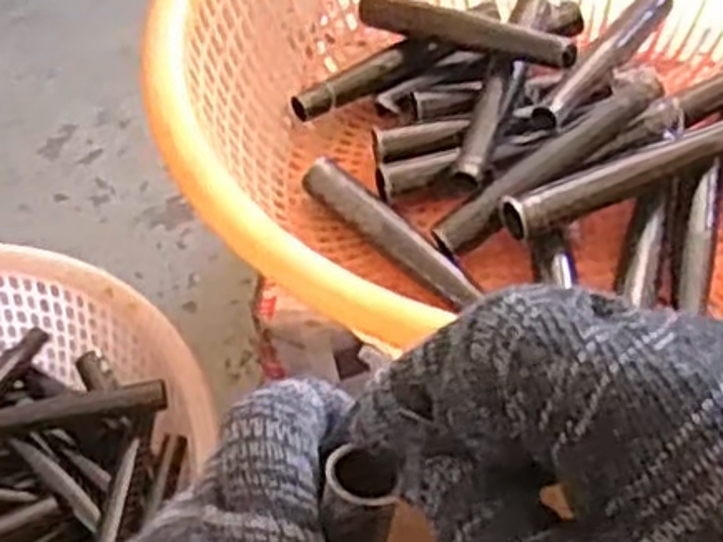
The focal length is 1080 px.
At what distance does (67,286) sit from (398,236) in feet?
1.16

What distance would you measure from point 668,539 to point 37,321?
2.363 feet

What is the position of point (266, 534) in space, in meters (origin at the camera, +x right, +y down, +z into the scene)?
(-0.022, 0.061, 0.254)

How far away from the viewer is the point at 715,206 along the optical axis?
57.5 centimetres

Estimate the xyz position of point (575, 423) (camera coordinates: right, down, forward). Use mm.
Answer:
(41, 29, 205)

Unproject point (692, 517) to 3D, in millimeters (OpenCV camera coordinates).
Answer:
(60, 45, 194)

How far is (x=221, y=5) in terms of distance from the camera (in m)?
0.57

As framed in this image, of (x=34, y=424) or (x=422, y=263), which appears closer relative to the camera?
(x=422, y=263)

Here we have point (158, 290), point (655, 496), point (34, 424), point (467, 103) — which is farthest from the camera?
point (158, 290)

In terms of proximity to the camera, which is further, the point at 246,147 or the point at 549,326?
the point at 246,147

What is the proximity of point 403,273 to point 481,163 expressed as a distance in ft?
0.23

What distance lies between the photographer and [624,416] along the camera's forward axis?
0.20 meters

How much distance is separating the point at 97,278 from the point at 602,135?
40.0cm

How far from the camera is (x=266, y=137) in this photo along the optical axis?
0.60 metres

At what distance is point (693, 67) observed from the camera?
0.67m

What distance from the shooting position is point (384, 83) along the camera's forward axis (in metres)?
0.65

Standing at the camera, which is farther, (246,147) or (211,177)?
(246,147)

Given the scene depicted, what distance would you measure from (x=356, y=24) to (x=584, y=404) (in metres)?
0.50

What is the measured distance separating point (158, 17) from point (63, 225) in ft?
1.67

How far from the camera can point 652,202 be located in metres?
0.57

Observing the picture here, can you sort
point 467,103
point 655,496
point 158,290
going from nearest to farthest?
point 655,496
point 467,103
point 158,290

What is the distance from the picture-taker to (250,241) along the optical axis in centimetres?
43.4

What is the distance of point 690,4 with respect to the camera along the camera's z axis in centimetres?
66.4
